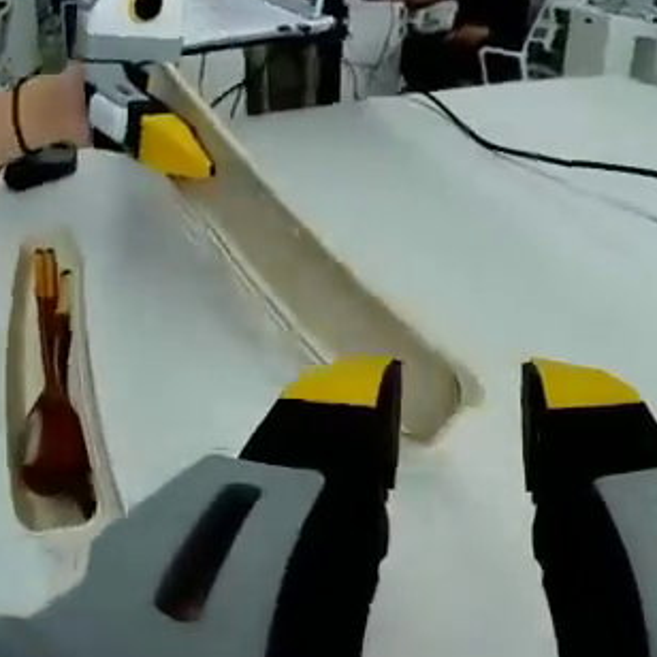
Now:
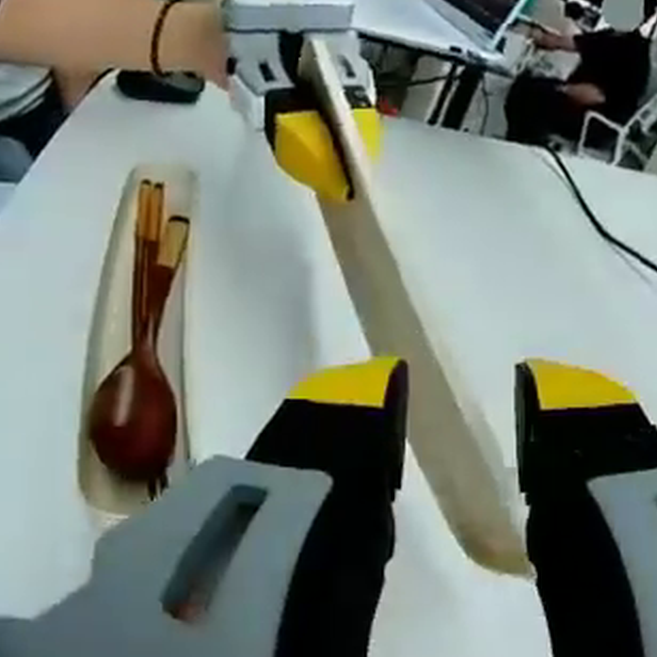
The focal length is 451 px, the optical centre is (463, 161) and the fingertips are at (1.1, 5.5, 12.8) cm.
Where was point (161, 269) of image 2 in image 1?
[59, 317]
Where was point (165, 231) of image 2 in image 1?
[60, 285]
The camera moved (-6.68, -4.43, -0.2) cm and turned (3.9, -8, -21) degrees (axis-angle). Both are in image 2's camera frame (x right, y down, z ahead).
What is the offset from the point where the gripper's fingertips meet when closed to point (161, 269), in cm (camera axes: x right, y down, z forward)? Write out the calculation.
In image 1: (59, 317)
Lens distortion: too large to triangulate
Depth ≈ 21.2 cm
Right of the camera ≈ -17.4 cm
Down from the camera ≈ 6.3 cm
Offset = (right, down, depth) - fingertips = (-17.4, 6.3, 21.2) - (1.1, 5.5, 12.8) = (-18.5, 0.8, 8.4) cm
Between the fingers? no
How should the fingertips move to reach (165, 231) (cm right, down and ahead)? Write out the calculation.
In image 1: (60, 285)
Lens distortion: too large to triangulate
Depth ≈ 24.0 cm
Right of the camera ≈ -19.1 cm
Down from the camera ≈ 4.5 cm
Offset = (right, down, depth) - fingertips = (-19.1, 4.5, 24.0) - (1.1, 5.5, 12.8) = (-20.2, -1.0, 11.2) cm
Between the fingers? no
